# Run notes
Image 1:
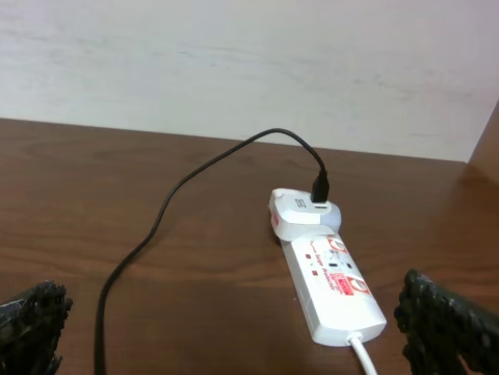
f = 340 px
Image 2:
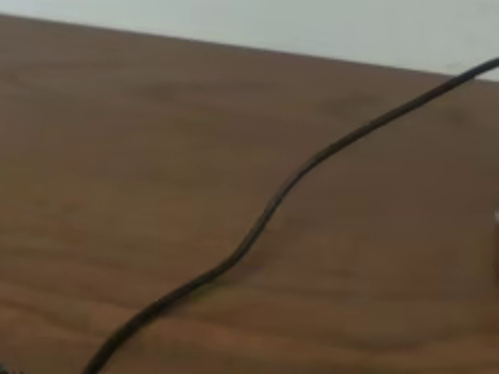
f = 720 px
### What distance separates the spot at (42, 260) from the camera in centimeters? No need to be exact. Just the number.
39

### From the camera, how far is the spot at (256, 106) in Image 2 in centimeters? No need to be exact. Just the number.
54

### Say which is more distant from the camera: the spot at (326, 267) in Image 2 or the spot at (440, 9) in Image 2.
spot at (440, 9) in Image 2

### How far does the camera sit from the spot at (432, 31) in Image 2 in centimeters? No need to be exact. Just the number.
60

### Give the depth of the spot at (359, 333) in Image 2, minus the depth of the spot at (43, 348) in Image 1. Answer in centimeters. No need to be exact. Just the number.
27

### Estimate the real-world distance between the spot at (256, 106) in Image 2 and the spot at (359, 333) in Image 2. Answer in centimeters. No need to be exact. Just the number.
24

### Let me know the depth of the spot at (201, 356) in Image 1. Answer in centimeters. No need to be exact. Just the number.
25

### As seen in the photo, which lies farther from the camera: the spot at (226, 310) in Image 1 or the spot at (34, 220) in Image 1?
spot at (34, 220) in Image 1

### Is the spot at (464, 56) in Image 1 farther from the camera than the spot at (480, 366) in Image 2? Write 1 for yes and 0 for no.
1

